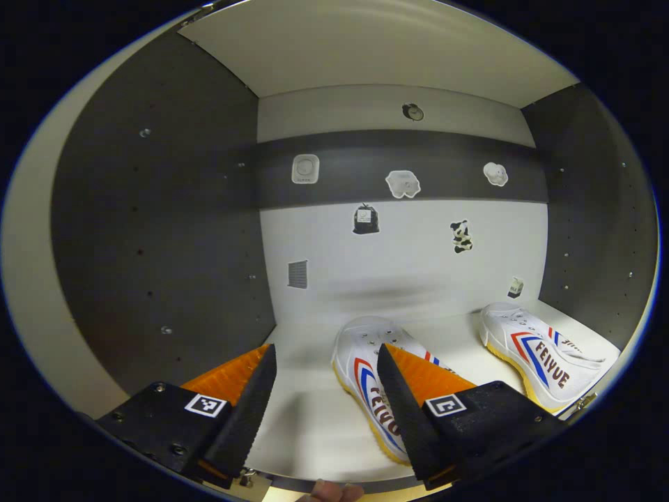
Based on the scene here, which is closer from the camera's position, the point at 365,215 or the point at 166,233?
the point at 166,233

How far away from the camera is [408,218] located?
0.341 meters

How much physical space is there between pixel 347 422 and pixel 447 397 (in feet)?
0.461

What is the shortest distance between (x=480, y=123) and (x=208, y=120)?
0.441m

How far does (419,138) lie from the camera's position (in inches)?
12.16

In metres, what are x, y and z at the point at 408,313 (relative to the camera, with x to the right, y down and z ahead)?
(0.134, 0.128, 0.376)

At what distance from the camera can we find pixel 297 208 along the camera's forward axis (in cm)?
34.8

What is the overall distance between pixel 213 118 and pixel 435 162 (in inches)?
12.86

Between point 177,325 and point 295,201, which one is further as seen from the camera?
point 295,201

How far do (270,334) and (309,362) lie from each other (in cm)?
11.0

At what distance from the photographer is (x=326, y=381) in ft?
0.701

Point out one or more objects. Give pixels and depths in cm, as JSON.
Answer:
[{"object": "small stickers", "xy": [402, 183], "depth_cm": 32.9}, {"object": "cabinet shelf", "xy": [307, 411], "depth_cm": 16.1}]

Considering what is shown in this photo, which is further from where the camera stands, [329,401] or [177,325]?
[329,401]

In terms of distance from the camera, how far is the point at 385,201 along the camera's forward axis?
0.338 m

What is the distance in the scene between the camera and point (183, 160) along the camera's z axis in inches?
5.02

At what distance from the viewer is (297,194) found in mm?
343

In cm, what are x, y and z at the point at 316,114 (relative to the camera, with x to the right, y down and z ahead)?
(-2.9, -26.1, 30.9)

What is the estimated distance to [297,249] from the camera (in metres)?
0.364
